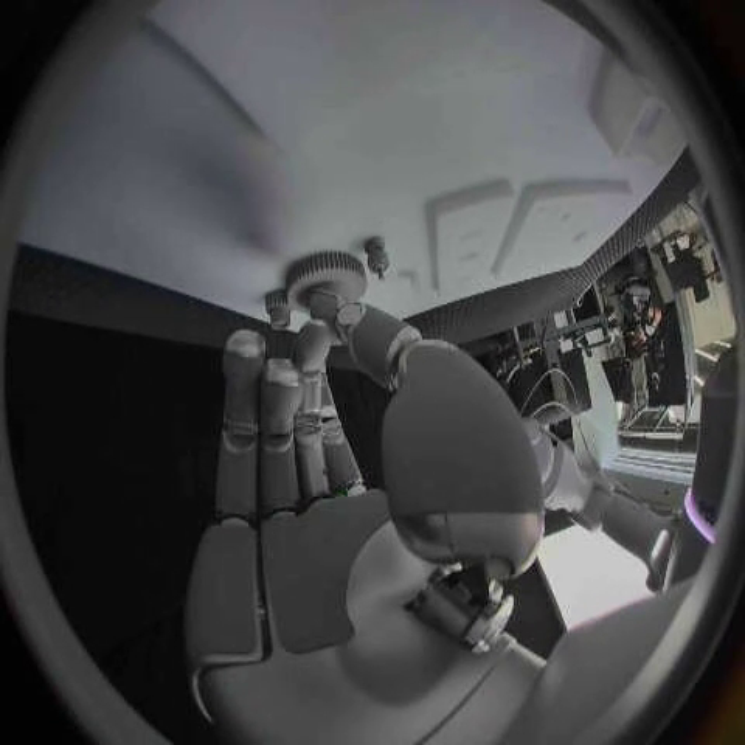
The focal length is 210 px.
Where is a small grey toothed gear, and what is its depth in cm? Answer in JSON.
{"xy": [337, 272], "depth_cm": 12.6}
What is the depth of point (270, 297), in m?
0.147
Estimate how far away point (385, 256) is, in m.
0.123
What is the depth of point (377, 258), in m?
0.121
